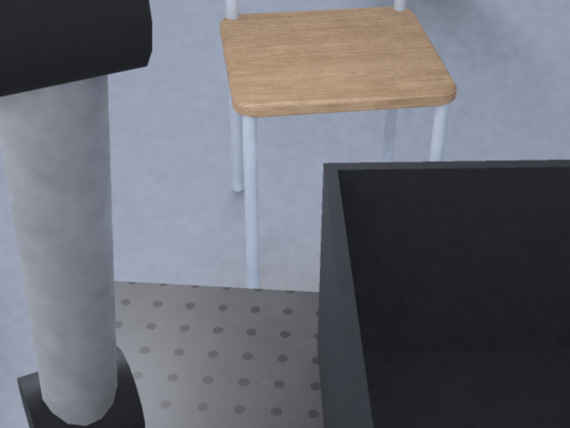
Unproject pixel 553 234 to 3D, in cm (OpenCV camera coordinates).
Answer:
(24.2, 1.9, 82.8)

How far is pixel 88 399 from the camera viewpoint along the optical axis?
2.150ft

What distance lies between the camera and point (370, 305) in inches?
34.32

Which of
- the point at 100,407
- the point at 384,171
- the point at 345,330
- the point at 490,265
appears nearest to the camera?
the point at 345,330

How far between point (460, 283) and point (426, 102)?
96.0cm

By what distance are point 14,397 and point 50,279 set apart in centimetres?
130.7

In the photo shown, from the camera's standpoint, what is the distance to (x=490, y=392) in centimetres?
86.7

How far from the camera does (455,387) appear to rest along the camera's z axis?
0.87m

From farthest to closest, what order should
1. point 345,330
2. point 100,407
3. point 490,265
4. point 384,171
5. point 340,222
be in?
point 490,265 → point 384,171 → point 340,222 → point 100,407 → point 345,330

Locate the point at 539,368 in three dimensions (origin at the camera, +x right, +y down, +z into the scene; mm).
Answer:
(247, 150, 893)

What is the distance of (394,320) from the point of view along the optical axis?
884 mm

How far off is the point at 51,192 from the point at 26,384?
26.3 centimetres

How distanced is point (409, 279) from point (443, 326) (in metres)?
0.07

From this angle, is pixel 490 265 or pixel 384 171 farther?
pixel 490 265

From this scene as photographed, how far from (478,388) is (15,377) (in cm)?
116.9

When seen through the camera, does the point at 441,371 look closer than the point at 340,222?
No

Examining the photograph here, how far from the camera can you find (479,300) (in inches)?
34.35

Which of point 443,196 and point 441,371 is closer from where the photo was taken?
point 443,196

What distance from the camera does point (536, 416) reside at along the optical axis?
2.768 ft

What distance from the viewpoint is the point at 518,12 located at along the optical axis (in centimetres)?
318.4

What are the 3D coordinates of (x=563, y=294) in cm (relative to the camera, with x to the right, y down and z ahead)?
(26.3, 7.6, 87.1)

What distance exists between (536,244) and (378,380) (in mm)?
196

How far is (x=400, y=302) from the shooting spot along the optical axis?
871 millimetres
